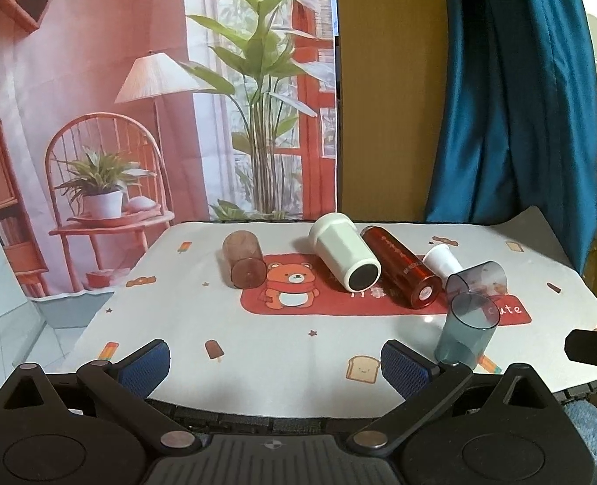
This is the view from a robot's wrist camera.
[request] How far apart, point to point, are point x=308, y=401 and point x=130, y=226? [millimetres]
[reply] 819 millimetres
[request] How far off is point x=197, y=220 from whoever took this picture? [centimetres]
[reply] The depth is 96.7 centimetres.
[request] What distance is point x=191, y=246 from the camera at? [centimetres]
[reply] 68.2 centimetres.
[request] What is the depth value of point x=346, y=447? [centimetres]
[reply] 5.7 centimetres from the camera.
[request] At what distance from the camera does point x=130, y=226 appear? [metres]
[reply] 0.925 metres from the camera.
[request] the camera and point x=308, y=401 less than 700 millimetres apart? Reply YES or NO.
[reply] YES.
